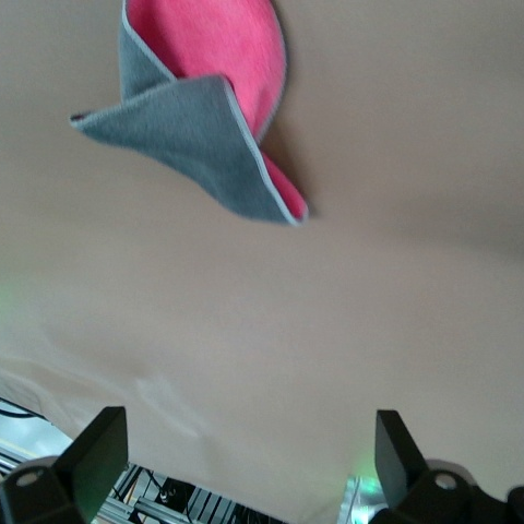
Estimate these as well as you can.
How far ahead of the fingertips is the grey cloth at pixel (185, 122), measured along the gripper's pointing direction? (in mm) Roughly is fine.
approx. 144 mm
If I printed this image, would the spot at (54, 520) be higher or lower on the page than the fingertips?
lower
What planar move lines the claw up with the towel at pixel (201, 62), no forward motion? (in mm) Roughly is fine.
left by 47 mm, up by 187 mm
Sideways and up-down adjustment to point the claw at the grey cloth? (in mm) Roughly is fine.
left by 56 mm, up by 141 mm
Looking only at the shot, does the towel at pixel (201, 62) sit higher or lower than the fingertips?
higher
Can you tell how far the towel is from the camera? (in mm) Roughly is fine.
approx. 303 mm
